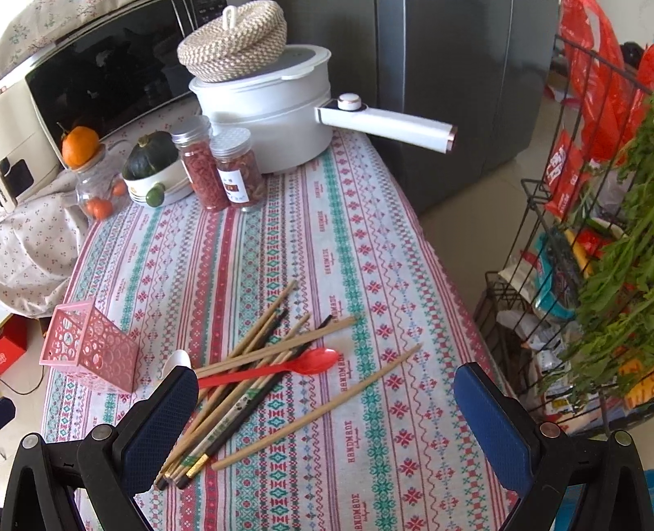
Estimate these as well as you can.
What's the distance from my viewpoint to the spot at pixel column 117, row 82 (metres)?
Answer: 0.406
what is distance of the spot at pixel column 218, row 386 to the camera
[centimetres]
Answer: 28.9
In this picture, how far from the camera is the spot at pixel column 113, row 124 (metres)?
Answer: 0.462
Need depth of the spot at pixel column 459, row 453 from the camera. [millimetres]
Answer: 221
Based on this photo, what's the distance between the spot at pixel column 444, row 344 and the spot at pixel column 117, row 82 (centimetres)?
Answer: 72.9
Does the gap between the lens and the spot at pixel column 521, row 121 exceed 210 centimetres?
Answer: no
